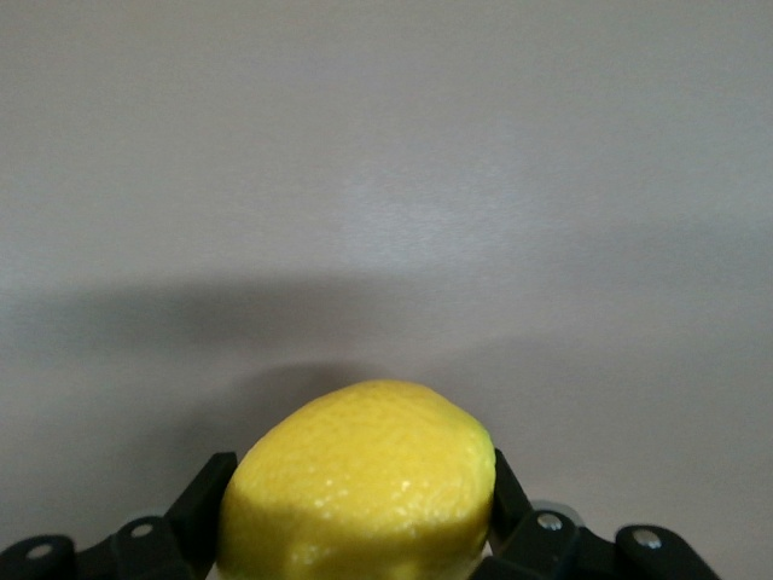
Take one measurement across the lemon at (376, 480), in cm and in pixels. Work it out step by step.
Actual size ≈ 7.1 cm
Opposite edges: (231, 480), (493, 480)
Size in the image = 493 - 231 = 262 px
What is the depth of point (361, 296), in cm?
19.9
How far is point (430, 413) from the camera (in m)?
0.133
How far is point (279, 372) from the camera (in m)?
0.198
